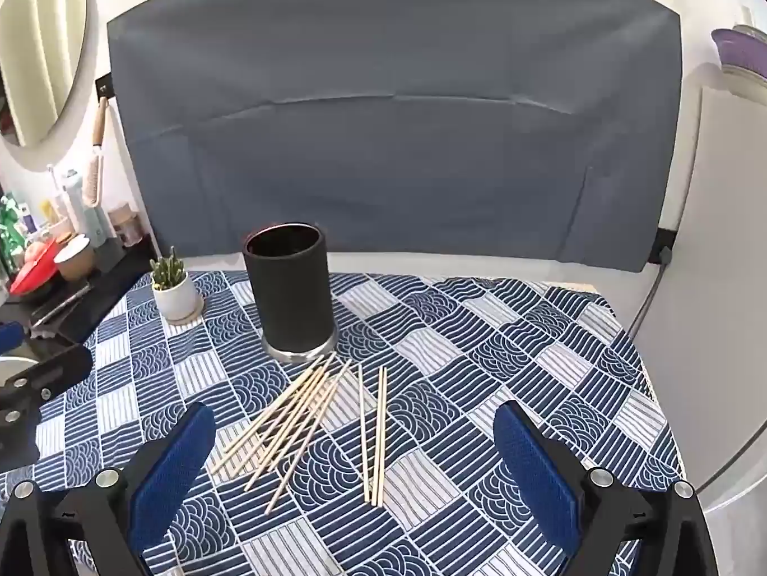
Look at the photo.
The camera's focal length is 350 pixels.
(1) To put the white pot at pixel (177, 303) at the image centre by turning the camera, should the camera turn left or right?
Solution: Left.
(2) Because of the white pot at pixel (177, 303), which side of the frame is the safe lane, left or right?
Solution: Right.
